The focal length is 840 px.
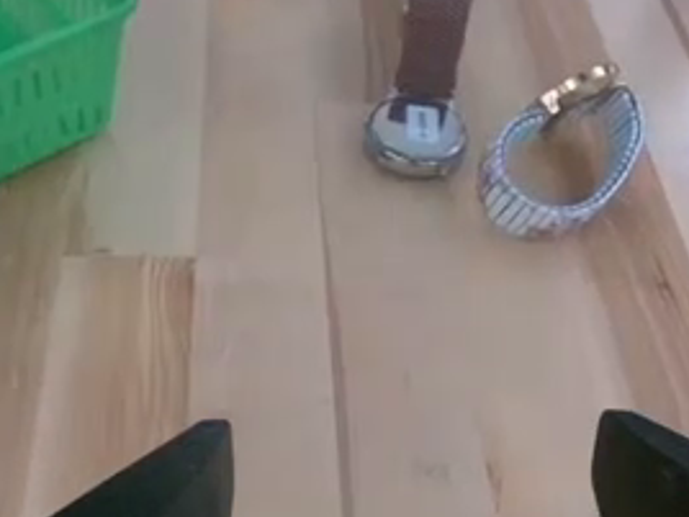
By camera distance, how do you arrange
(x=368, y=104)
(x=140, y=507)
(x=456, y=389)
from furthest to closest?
(x=368, y=104), (x=456, y=389), (x=140, y=507)

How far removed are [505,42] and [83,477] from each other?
0.845 feet

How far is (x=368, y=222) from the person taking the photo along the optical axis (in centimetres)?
30.1

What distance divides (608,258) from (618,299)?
19mm

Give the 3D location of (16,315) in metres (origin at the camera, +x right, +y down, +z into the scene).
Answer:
(-0.104, 0.018, 0.263)

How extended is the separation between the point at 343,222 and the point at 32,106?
0.367ft

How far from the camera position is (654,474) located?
8.8cm

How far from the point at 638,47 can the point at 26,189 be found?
270 millimetres

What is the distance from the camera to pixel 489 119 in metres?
0.34

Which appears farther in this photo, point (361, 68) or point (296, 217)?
point (361, 68)

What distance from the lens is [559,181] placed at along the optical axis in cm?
32.0

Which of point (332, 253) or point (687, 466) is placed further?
point (332, 253)

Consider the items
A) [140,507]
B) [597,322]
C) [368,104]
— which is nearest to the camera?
[140,507]

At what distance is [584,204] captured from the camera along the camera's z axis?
29.1 cm

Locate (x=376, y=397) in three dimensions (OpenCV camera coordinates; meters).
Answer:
(0.010, 0.043, 0.255)

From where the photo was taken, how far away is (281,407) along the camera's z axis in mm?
250

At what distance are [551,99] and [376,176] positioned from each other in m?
0.07

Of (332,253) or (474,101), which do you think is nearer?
(332,253)

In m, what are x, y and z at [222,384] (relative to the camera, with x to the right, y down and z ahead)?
(-0.037, 0.039, 0.254)

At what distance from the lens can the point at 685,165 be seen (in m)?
0.33

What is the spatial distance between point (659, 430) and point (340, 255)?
0.642ft

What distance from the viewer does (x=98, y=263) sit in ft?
0.91

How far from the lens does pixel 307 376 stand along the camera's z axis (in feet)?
0.84
